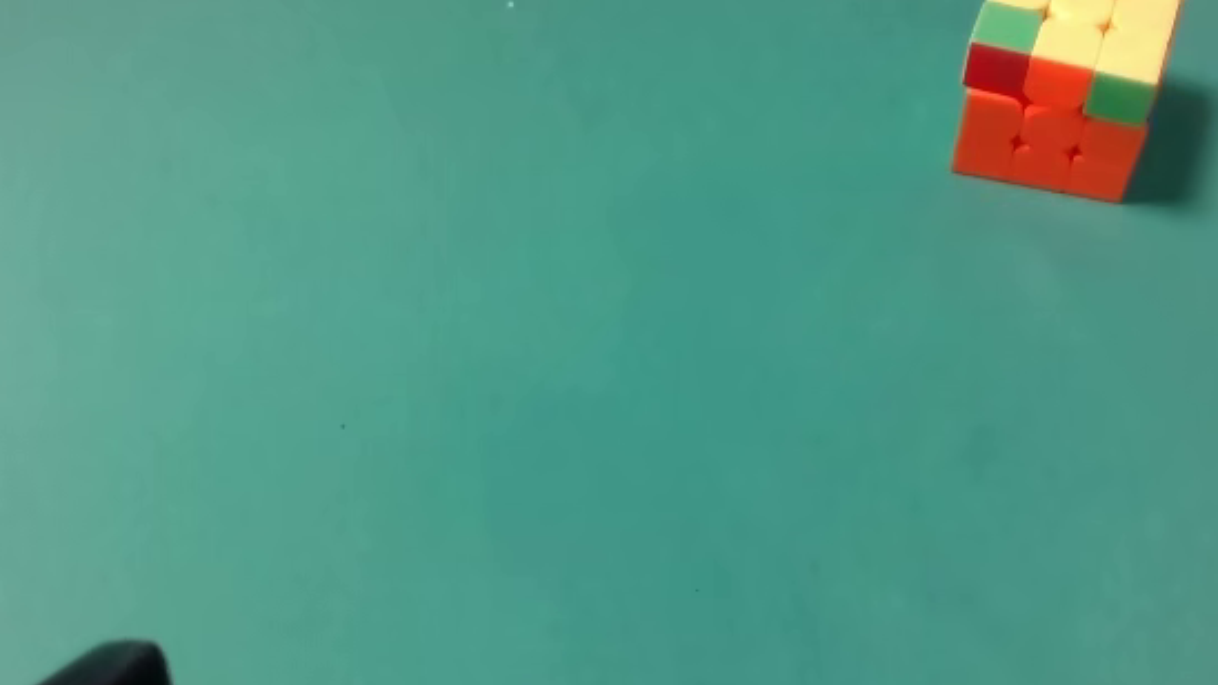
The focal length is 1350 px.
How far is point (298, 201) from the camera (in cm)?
36.6
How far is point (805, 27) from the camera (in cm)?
39.0
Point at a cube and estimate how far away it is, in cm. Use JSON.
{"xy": [1076, 18], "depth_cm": 32.2}
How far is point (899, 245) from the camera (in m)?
0.355
